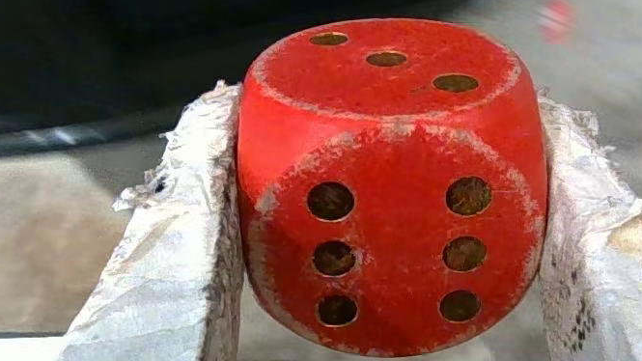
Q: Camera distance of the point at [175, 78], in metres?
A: 0.311 m.
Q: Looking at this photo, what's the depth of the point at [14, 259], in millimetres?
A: 762 mm.
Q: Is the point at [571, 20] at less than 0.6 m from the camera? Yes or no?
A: No.
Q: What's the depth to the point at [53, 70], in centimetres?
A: 32.2 cm.
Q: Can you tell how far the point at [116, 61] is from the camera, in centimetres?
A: 31.9 cm.
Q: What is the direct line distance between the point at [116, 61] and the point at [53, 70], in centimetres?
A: 3.4 cm.
